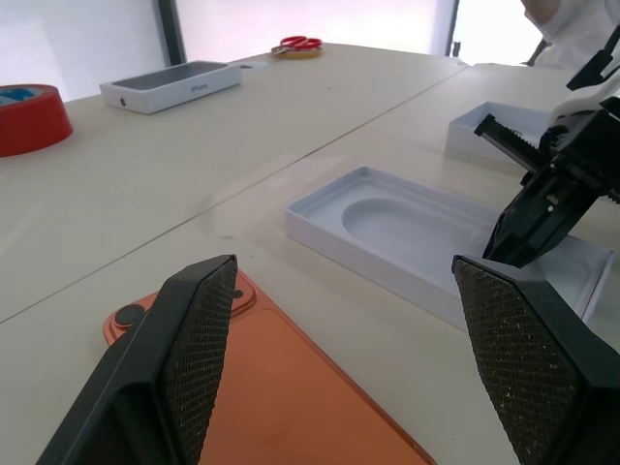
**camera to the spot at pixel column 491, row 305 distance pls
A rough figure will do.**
roughly 8 centimeters

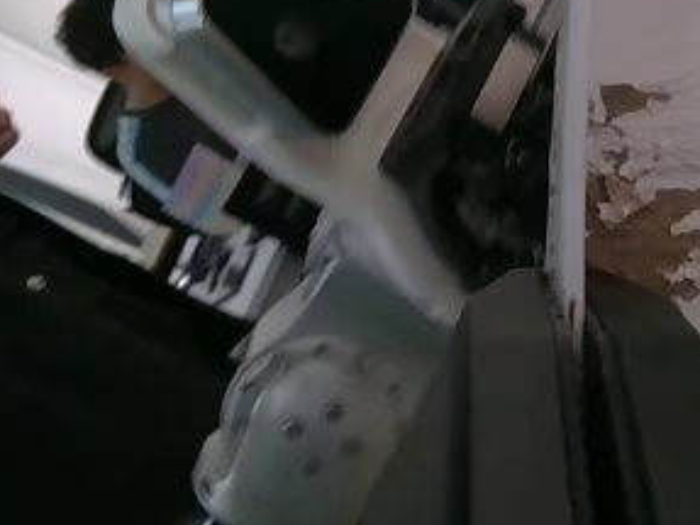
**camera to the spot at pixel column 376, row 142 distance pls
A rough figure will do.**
roughly 20 centimeters

